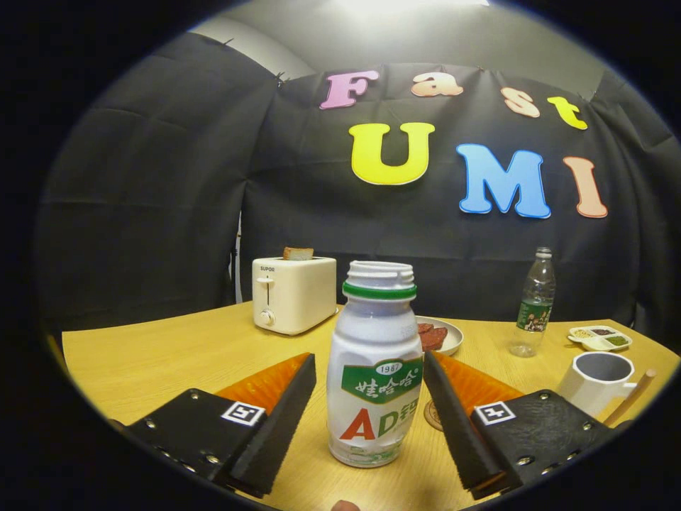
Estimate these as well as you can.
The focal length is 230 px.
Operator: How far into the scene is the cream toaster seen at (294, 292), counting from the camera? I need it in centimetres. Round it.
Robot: The cream toaster seen at (294, 292) is at a depth of 37 cm.
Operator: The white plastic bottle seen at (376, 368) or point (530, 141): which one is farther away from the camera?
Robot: Between the white plastic bottle seen at (376, 368) and point (530, 141), the one lying at greater depth is point (530, 141).
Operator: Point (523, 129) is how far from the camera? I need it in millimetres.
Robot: The estimated depth of point (523, 129) from the camera is 550 mm.
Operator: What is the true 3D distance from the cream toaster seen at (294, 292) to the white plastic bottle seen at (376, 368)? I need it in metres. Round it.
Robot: The distance of the cream toaster seen at (294, 292) from the white plastic bottle seen at (376, 368) is about 0.29 m.
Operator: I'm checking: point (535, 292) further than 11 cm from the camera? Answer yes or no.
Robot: Yes
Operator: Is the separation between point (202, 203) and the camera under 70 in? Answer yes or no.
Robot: Yes
